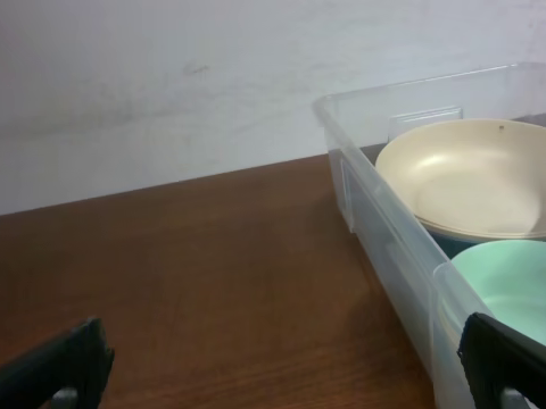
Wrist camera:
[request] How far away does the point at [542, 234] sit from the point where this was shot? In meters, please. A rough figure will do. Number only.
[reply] 0.27
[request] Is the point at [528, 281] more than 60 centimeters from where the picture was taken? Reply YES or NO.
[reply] NO.
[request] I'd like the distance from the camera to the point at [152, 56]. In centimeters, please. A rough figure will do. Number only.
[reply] 54
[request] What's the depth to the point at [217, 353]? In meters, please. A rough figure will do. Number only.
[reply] 0.31
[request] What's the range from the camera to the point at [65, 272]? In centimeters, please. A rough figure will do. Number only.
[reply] 46
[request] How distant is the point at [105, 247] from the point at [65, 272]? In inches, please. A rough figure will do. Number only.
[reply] 2
